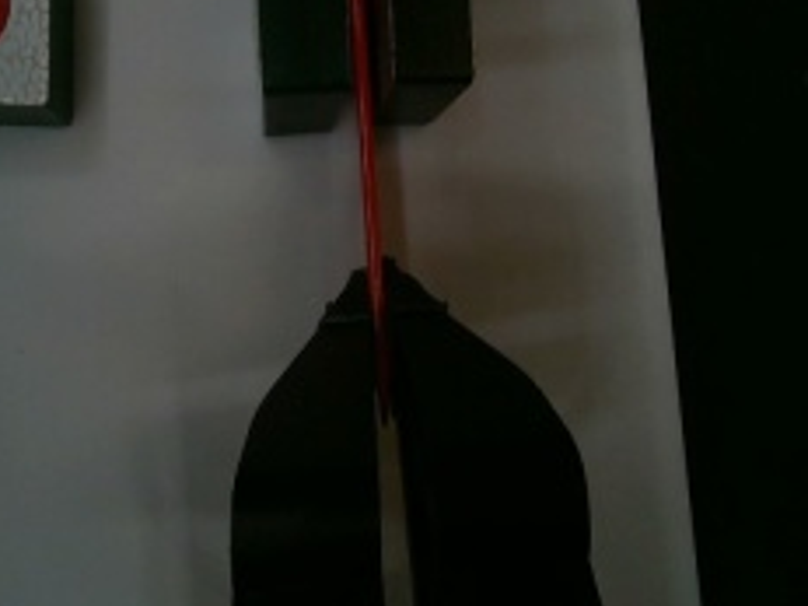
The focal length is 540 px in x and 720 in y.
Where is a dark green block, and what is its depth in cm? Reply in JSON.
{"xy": [302, 8], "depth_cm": 11.2}
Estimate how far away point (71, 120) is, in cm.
13.3
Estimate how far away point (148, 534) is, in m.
0.134
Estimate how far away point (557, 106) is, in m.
0.153
